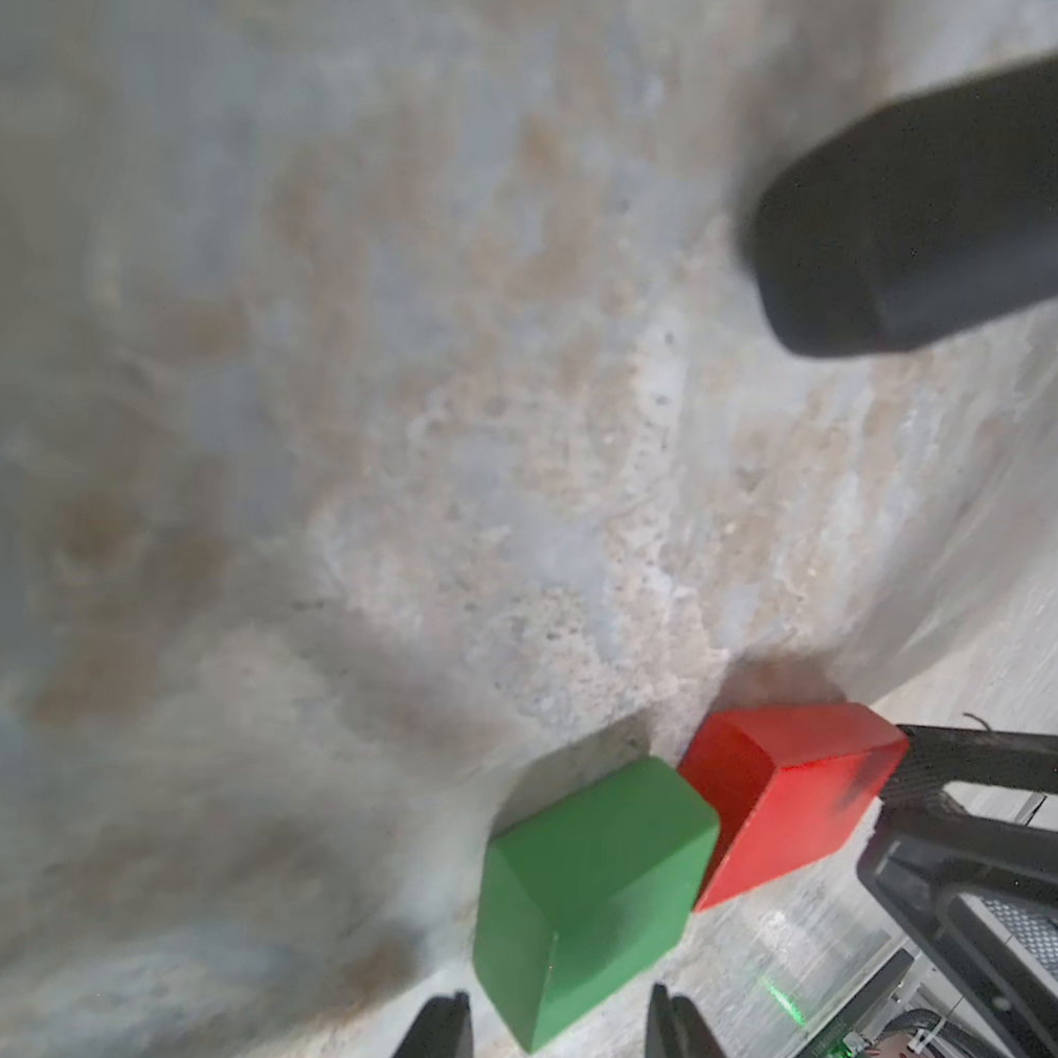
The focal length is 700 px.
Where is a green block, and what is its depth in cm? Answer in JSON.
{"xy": [594, 873], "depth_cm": 8.8}
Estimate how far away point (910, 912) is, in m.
0.14
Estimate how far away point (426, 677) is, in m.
0.07
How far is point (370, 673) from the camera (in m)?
0.06
